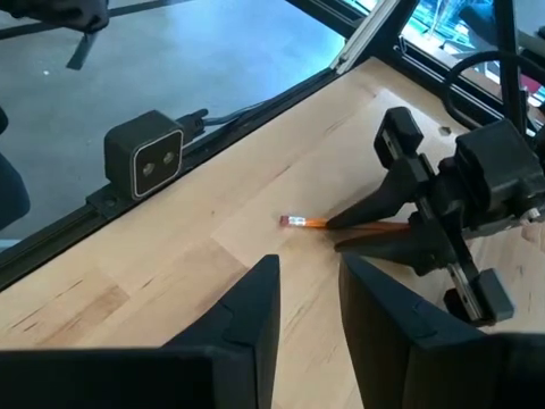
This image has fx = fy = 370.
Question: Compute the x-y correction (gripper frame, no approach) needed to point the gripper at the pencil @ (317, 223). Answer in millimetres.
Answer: right 25 millimetres, down 63 millimetres

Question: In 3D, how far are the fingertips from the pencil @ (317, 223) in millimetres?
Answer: 195 millimetres

